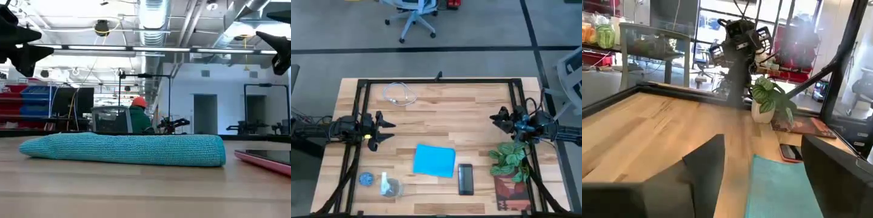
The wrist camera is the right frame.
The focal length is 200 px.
(1) What's the camera's distance to the phone at (792, 153)?
Solution: 451 mm.
(2) Which of pixel (838, 209) and pixel (633, 107) is at the greater distance from the camera?
Solution: Pixel (633, 107).
(3) Work out whether pixel (836, 165) or pixel (670, 119) is the more distant one.
Solution: Pixel (670, 119).
